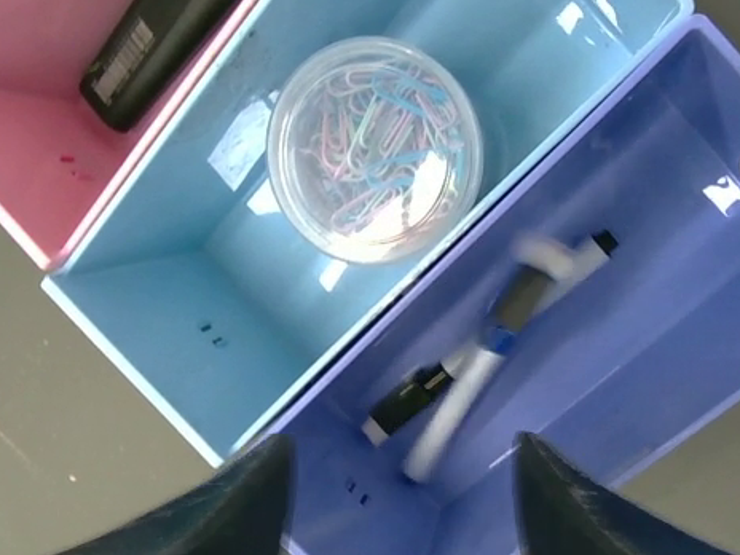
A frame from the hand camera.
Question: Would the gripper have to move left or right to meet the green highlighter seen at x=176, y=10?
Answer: Should be left.

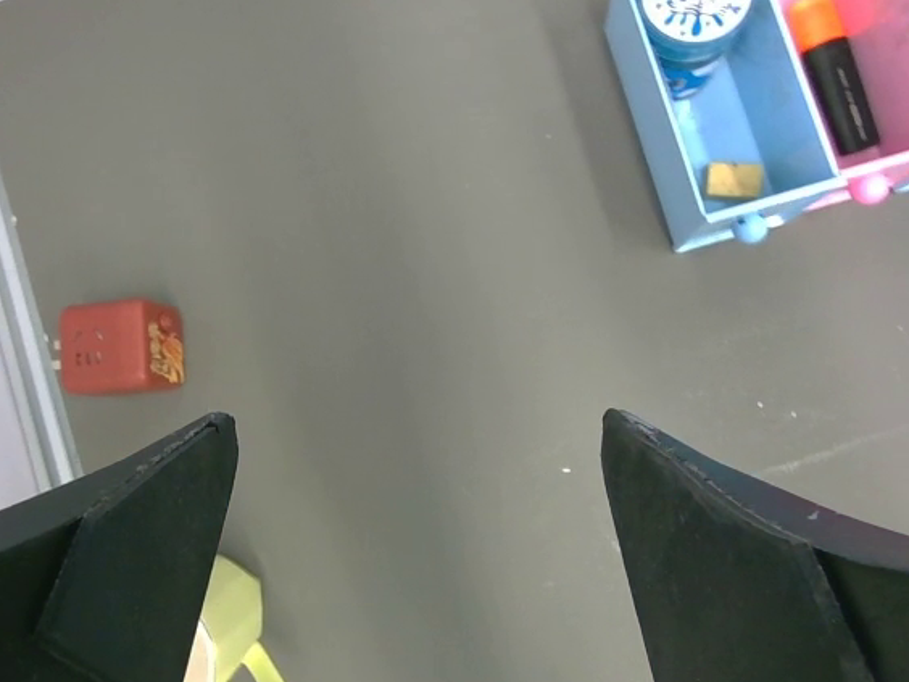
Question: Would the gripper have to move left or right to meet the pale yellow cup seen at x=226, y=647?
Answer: Should be left.

